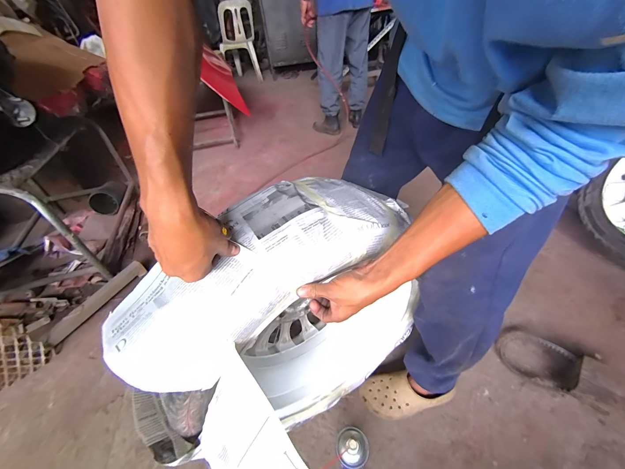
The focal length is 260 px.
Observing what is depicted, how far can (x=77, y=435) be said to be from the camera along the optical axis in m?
0.760

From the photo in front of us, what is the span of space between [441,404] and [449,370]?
20.8 centimetres

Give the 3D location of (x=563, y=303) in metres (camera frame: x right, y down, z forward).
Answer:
(0.887, 0.243, 0.932)

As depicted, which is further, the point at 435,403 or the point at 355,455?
the point at 435,403

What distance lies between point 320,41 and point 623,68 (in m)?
2.087

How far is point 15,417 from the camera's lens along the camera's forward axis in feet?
2.701

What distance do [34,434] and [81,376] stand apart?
0.163 meters

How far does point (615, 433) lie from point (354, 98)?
2170mm

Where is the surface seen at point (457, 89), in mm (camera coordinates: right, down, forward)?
(188, -188, 344)

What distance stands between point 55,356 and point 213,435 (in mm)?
973

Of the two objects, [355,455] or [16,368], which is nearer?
[355,455]

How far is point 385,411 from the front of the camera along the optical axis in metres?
0.684

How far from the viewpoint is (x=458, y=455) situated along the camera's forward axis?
25.14 inches

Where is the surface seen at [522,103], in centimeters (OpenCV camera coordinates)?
(16.6, -10.3, 20.8)

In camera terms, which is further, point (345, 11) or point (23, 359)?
point (345, 11)

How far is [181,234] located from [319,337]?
591 millimetres

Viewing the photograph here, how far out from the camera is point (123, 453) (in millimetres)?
704

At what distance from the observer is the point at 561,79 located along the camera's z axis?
0.588 ft

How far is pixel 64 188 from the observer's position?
153.2cm

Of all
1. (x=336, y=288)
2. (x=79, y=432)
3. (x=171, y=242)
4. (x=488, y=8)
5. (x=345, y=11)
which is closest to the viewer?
(x=488, y=8)

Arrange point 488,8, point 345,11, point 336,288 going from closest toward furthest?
point 488,8 < point 336,288 < point 345,11

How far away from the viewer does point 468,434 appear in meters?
0.655

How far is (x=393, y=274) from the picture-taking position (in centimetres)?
30.0
